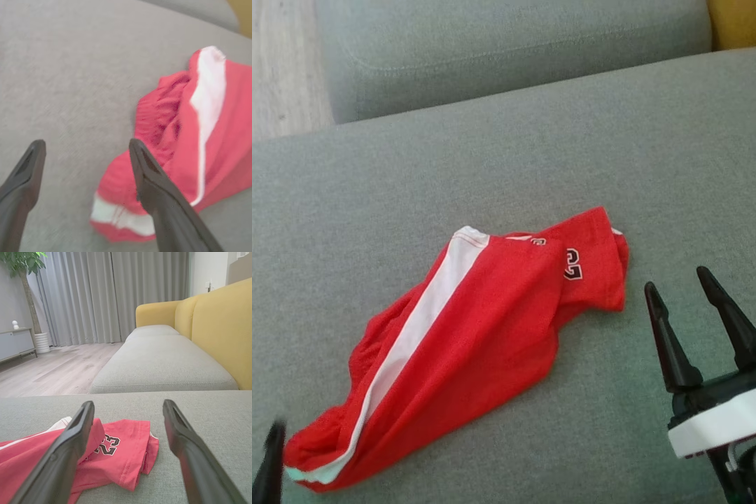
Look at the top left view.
Please verify whether the lens is less than 9 cm from the garment at (236, 128). (yes/no)

No

How far does the camera sit from the surface at (155, 38)? Measure in cm.

The camera is separated from the surface at (155, 38) by 32.0 cm.

What's the distance to the surface at (107, 161) from the camera position? Measure in cm.

In this image, the depth of the surface at (107, 161) is roughly 17.9 cm.

does the surface at (69, 249) sit closer to the lens than the surface at (221, 134) does
(yes/no)

Yes

From where the camera sits, does the surface at (85, 92) lie nearer than the surface at (65, 132)? (yes/no)

No

I'm checking: the surface at (57, 9) further than 10 cm from the camera? (yes/no)

Yes

Tell me how far it is between the surface at (107, 161) and the garment at (236, 128). Measure in cm.

From the surface at (107, 161) to the garment at (236, 128) it is 13.0 cm.

